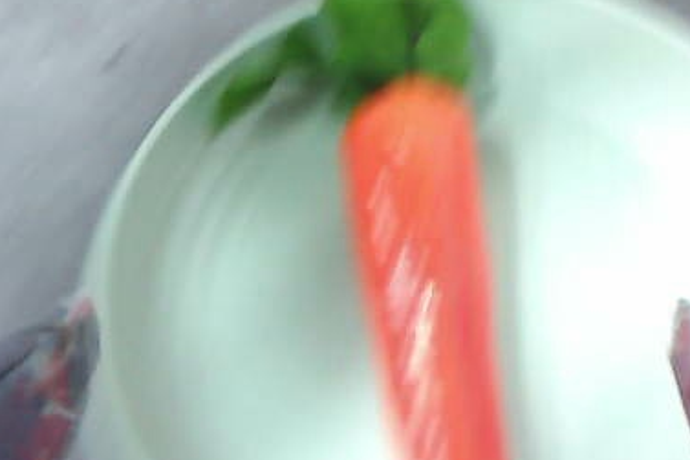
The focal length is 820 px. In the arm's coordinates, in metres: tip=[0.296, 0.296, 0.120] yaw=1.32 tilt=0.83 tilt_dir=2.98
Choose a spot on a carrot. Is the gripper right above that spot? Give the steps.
Carrot: at (388, 44)
Where the gripper would land: (415, 404)
Error right in the picture ≈ -0.007 m
Error up in the picture ≈ 0.094 m
Picture right, in the arm's axes = (cos(yaw), sin(yaw)) = (cos(1.32), sin(1.32)) = (0.248, 0.969)
Picture up, in the arm's axes = (-sin(yaw), cos(yaw)) = (-0.969, 0.248)
Move = error right × picture right + error up × picture up = -0.007 × (0.248, 0.969) + 0.094 × (-0.969, 0.248) = (-0.093, 0.017) m
Goal = tip + move = (0.296, 0.296) + (-0.093, 0.017) = (0.203, 0.313) m
Distance to move = √((-0.093)² + 0.017²) = 0.095 m
Lined up (within 0.02 m)? 0.095 ≥ 0.02, so no
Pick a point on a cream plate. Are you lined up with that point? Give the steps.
Cream plate: at (650, 178)
Where the gripper would land: (415, 404)
Error right in the picture ≈ 0.068 m
Error up in the picture ≈ 0.068 m
Picture right, in the arm's axes = (cos(yaw), sin(yaw)) = (cos(1.32), sin(1.32)) = (0.248, 0.969)
Picture up, in the arm's axes = (-sin(yaw), cos(yaw)) = (-0.969, 0.248)
Move = error right × picture right + error up × picture up = 0.068 × (0.248, 0.969) + 0.068 × (-0.969, 0.248) = (-0.049, 0.083) m
Goal = tip + move = (0.296, 0.296) + (-0.049, 0.083) = (0.247, 0.379) m
Distance to move = √((-0.049)² + 0.083²) = 0.096 m
Lined up (within 0.02 m)? 0.096 ≥ 0.02, so no
